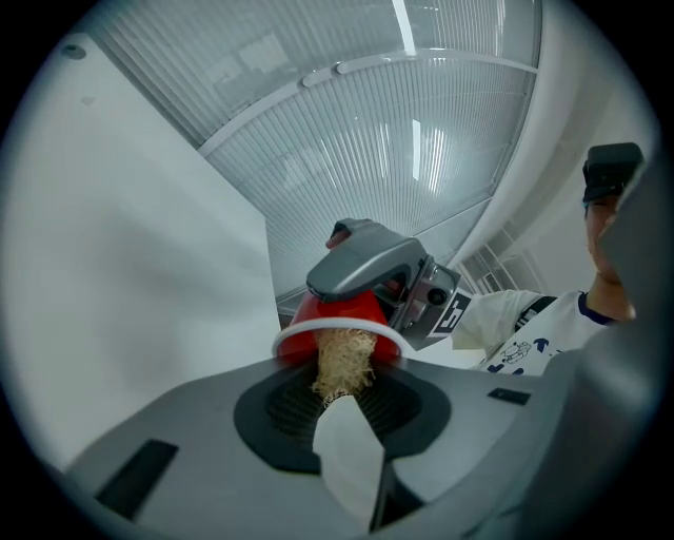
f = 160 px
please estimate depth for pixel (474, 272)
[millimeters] 2064 mm from the camera.
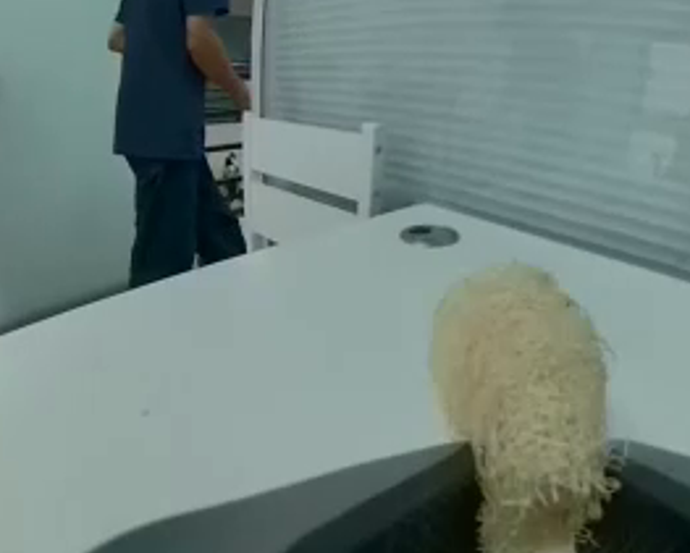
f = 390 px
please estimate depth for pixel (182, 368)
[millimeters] 256 mm from the camera.
